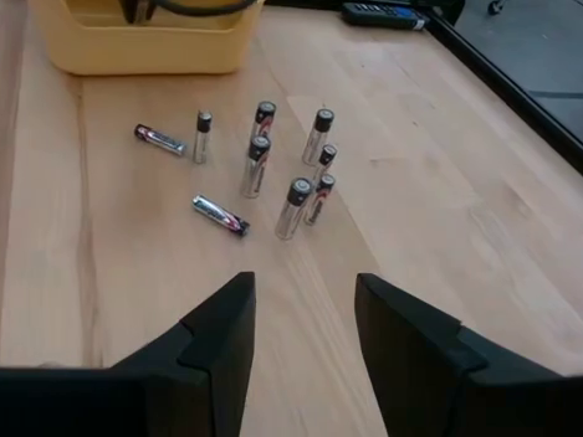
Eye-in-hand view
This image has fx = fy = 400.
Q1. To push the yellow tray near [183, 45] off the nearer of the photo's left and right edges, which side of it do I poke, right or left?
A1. right

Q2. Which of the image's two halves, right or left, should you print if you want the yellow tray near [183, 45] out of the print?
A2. right

